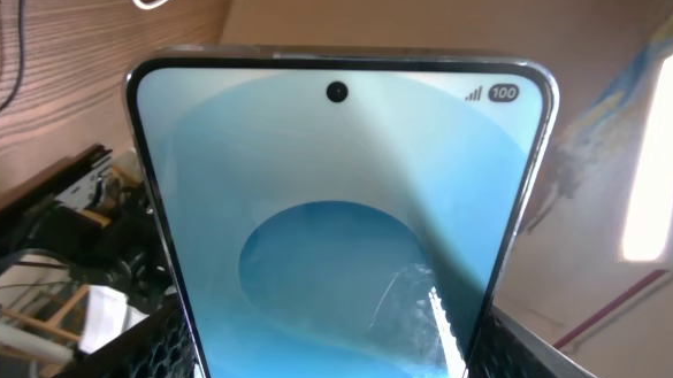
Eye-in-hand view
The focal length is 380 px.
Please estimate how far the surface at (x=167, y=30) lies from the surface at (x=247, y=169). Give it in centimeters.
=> About 61.7 centimeters apart.
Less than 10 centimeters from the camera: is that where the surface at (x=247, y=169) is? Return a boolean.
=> True
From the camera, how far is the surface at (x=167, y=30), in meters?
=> Depth: 0.579 meters.
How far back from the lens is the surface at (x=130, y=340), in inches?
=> 2.7 inches, roughly.
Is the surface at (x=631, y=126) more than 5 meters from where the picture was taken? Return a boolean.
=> False
